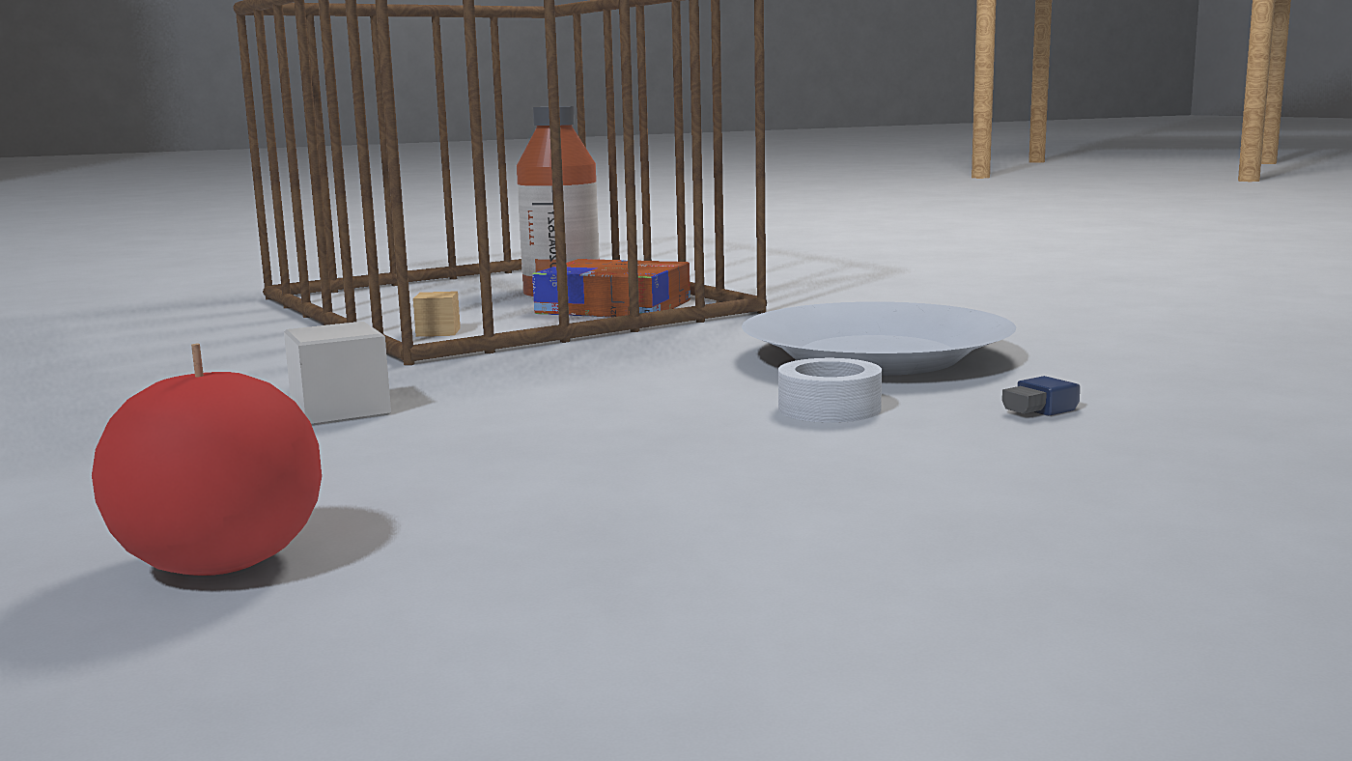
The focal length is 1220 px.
- Range to the plug near [1042, 396] in cm? Use a full sentence.
- From where the picture was taken, the plug near [1042, 396] is about 54.4 cm away.
- Tell me the distance from the camera to the box near [610, 287]. Give it in cm. Use a full sentence.
- The box near [610, 287] has a depth from the camera of 80.7 cm.
- Depth ordering question: the point at [543, 275] in front of the point at [1220, 718] relative to the camera?
- no
- Find the depth of the bottle near [542, 197]. Give it in cm. Use a full sentence.
- The range from the camera to the bottle near [542, 197] is 88.0 cm.
- How far is the point at [315, 518] from where the picture was taken in cm? Use a full sentence.
- The camera is separated from the point at [315, 518] by 43.9 cm.
- What's the z-distance of the point at [14, 375] from the camera in cm? Use a full sentence.
- Along the camera's viewing axis, the point at [14, 375] is 68.4 cm out.
- More than 790 cm between the camera and the point at [1018, 12]?
- no
